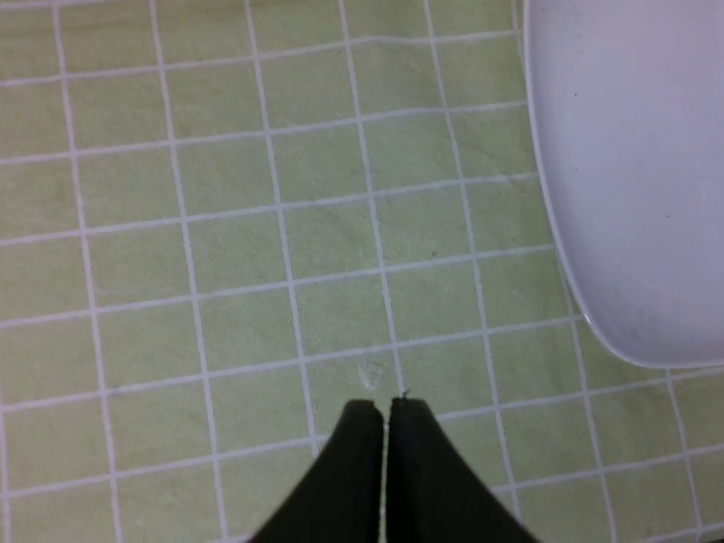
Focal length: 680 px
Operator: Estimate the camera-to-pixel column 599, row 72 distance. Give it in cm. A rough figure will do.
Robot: Roughly 37 centimeters.
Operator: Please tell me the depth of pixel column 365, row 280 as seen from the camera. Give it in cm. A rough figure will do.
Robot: Depth: 35 centimeters.
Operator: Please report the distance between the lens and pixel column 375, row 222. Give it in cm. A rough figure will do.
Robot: The camera is 35 centimeters from pixel column 375, row 222.
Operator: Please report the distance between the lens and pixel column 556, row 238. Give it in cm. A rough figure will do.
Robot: That's 34 centimeters.
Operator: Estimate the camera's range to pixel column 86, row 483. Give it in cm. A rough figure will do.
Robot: Maybe 32 centimeters.
